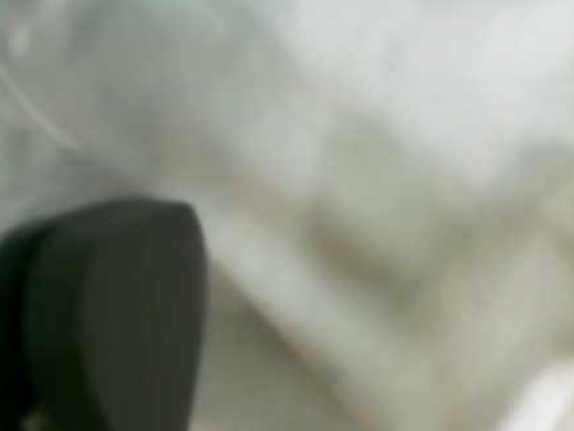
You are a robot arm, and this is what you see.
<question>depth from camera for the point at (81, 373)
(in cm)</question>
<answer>That's 7.6 centimetres.</answer>
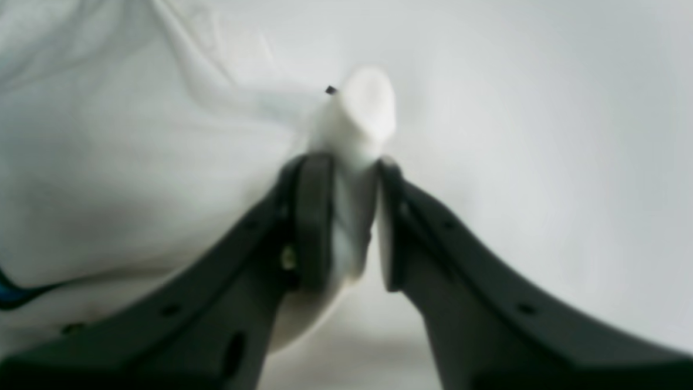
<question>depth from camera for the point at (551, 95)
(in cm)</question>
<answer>That's 16.1 centimetres.</answer>
